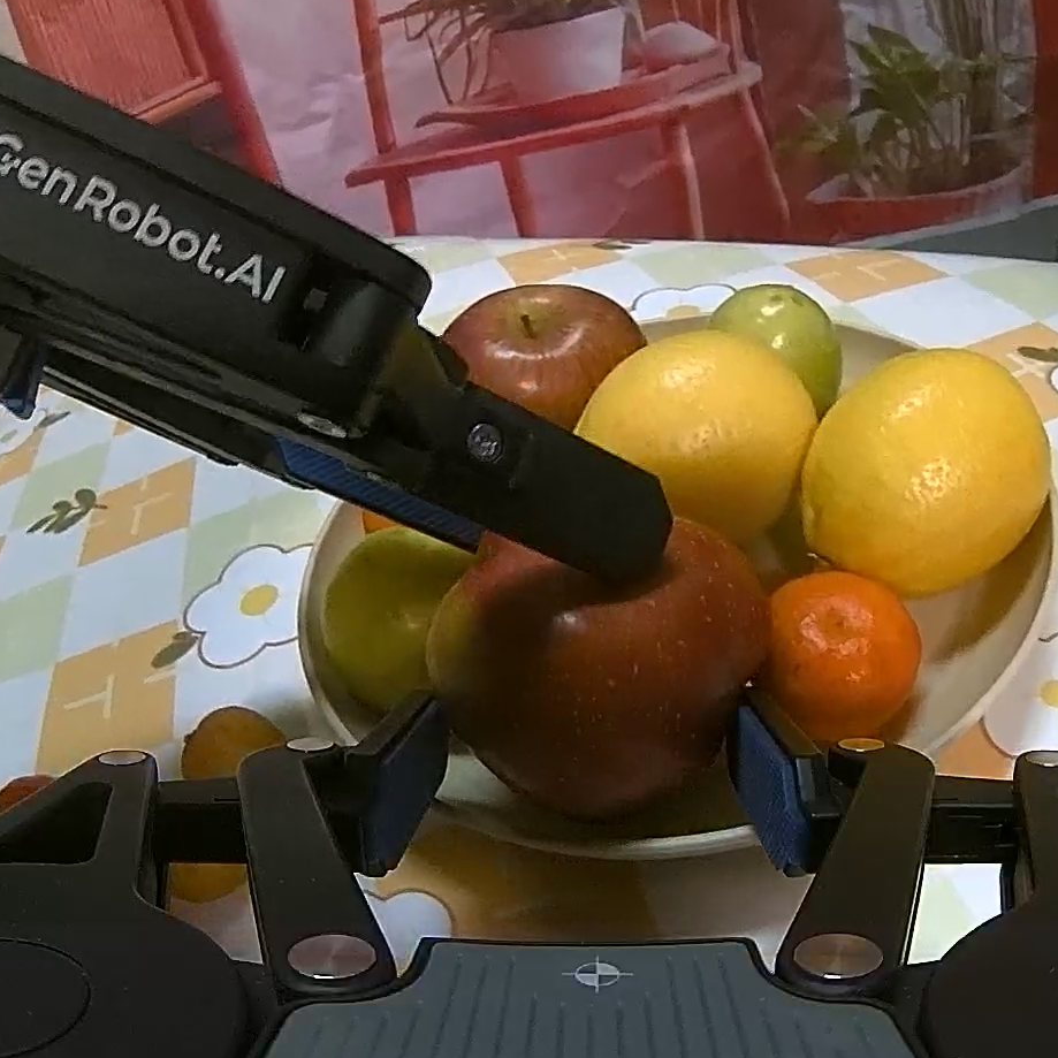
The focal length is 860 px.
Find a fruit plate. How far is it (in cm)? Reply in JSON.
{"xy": [981, 625], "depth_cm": 18.3}
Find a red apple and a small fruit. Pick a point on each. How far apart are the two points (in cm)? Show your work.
Red apple: at (591, 693), depth ≈ 12.1 cm
Small fruit: at (706, 408), depth ≈ 19.7 cm
Gap in the image plane ≈ 5.6 cm
Depth gap = 19.7 − 12.1 = 7.6 cm
Straight-line distance = √(gap in the image plane² + depth gap²) = √(5.6² + 7.6²) = 9.4 cm
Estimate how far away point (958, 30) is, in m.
0.862
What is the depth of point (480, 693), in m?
0.126
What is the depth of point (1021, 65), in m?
0.896
